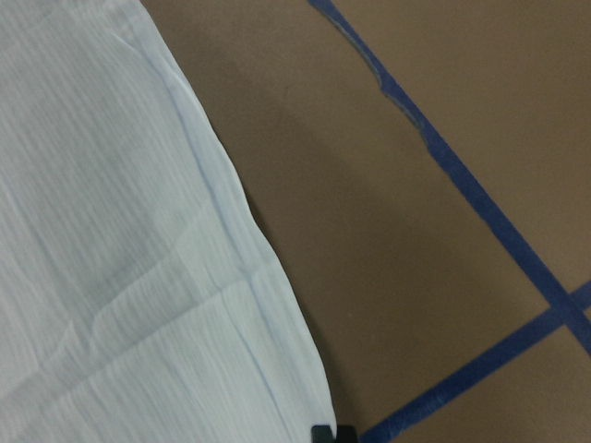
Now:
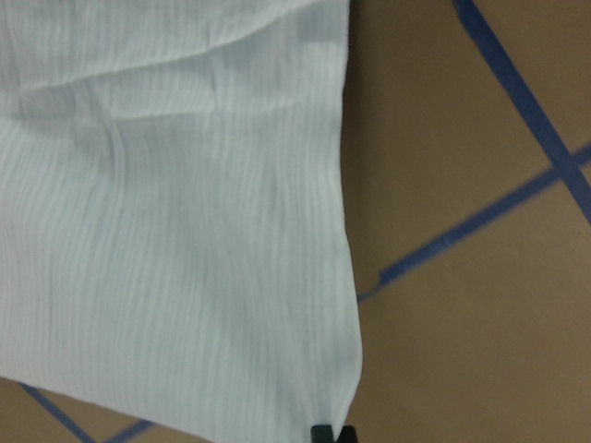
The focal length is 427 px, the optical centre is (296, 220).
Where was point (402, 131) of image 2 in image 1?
[382, 266]
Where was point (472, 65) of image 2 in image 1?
[450, 201]
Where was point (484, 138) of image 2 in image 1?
[472, 277]
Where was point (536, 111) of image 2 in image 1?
[524, 249]
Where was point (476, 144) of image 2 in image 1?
[463, 283]
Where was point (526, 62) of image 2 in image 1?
[506, 200]
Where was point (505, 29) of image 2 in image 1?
[480, 169]
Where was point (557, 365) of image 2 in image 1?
out of view
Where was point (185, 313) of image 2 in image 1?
out of view
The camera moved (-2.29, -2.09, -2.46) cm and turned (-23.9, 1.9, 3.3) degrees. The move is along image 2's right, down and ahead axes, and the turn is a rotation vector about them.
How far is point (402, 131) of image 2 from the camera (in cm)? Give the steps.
In image 1: (382, 266)
Lens distortion: small
Without the rotation = (382, 266) rotated by (23.9, -1.9, -3.3) degrees = (368, 79)
Shift in y = 79 − 131 = -52 px
Pixels from centre = 79 − 220 = -141 px
Depth = (focal length × move down − pixels from centre × move ahead) ÷ shift = (427 × (-2.09) − (-141) × (-2.46)) ÷ (-52) = (-892.43 − 346.86) ÷ (-52) = -1239.29 ÷ (-52) = 23.8 cm
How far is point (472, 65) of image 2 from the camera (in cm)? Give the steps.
In image 1: (450, 201)
Lens distortion: small
Without the rotation = (450, 201) rotated by (23.9, -1.9, -3.3) degrees = (444, -1)
Shift in y = -1 − 65 = -66 px
Pixels from centre = -1 − 220 = -221 px
Depth = (focal length × move down − pixels from centre × move ahead) ÷ shift = (427 × (-2.09) − (-221) × (-2.46)) ÷ (-66) = (-892.43 − 543.66) ÷ (-66) = -1436.09 ÷ (-66) = 21.8 cm
